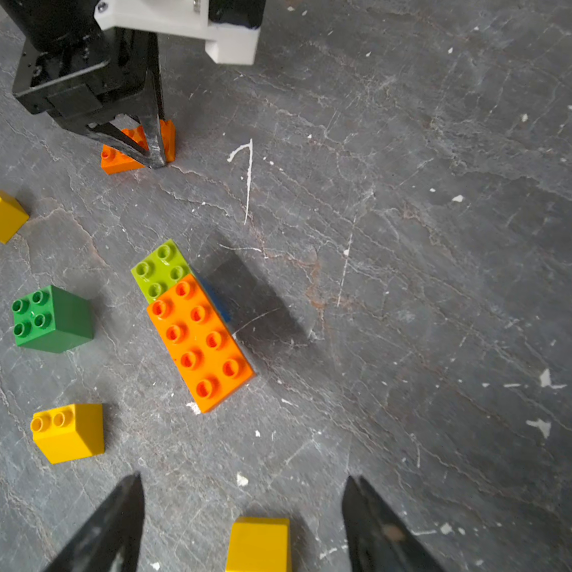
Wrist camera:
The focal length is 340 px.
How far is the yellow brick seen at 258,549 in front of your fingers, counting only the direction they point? 43 mm along the approach axis.
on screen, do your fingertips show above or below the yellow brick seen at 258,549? The fingertips appear above the yellow brick seen at 258,549 in the image.
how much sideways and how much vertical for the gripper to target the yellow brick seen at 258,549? Correction is 5 mm to the right and 103 mm down.
